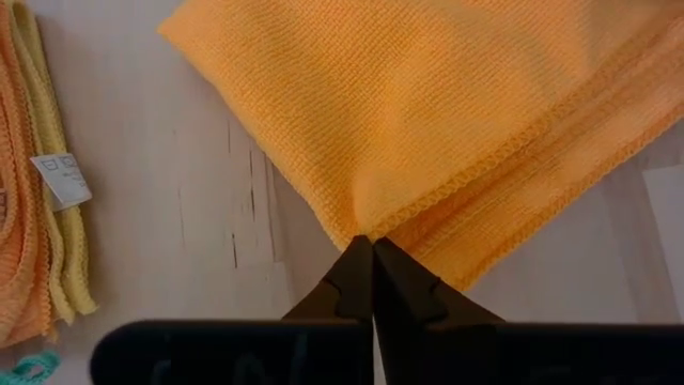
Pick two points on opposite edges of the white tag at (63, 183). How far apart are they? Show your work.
Real size ~ 2.1 cm
Endpoints: (51, 155), (73, 204)
Size in the image = sqrt((73 - 51)**2 + (204 - 155)**2) = 54 px
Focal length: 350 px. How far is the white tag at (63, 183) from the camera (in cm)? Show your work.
Distance = focal length * real size / size in the image = 350 * 2.1 / 54 = 13.6 cm
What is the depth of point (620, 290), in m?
0.126
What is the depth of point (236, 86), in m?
0.127
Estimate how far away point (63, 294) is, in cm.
13.2
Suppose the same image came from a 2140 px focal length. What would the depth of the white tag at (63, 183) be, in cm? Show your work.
Distance = focal length * real size / size in the image = 2140 * 2.1 / 54 = 83.2 cm
